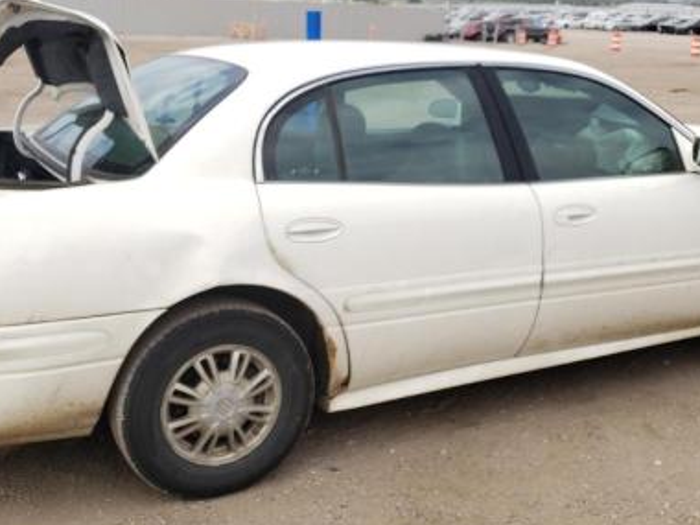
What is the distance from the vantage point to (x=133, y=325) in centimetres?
323

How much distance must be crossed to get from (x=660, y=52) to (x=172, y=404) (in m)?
40.6

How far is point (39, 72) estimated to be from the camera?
393 cm

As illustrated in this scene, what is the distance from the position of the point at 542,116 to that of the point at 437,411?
1316mm

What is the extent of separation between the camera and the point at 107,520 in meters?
3.42

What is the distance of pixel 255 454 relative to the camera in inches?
140

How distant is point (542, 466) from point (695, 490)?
56 cm

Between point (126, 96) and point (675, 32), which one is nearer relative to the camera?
point (126, 96)

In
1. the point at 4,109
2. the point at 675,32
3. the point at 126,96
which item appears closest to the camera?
the point at 126,96

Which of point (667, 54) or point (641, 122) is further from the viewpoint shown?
point (667, 54)

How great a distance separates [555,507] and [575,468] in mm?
323

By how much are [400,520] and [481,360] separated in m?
0.82

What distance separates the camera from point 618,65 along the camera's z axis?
31134mm

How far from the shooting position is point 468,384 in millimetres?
4281

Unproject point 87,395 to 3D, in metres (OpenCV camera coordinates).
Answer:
(-0.84, 0.42, 3.24)

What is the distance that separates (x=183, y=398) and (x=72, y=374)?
39cm

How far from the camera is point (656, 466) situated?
12.7 ft

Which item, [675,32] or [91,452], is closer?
[91,452]

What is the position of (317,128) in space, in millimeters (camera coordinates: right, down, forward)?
(-115, -482, 3642)

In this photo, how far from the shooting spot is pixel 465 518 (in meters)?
3.48

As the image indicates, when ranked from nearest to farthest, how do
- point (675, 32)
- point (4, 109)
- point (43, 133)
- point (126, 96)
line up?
point (126, 96), point (43, 133), point (4, 109), point (675, 32)

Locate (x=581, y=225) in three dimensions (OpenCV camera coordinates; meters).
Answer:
(0.92, -0.15, 4.02)

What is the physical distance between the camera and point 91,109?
3879 millimetres
